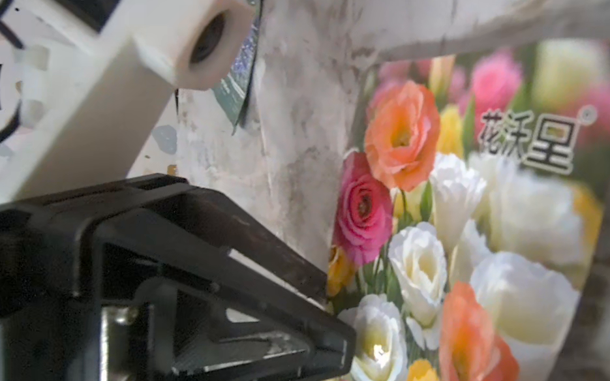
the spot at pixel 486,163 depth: 0.090 meters
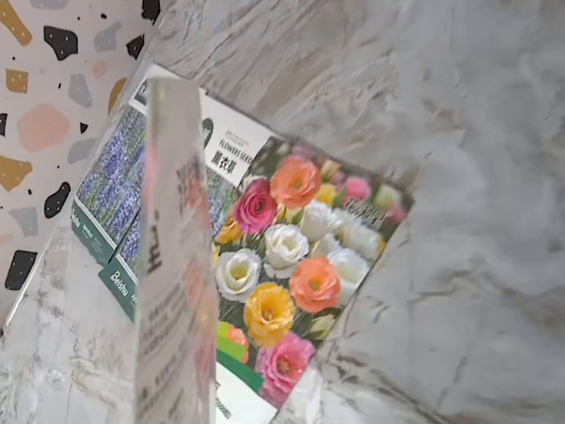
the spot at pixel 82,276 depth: 0.466 meters
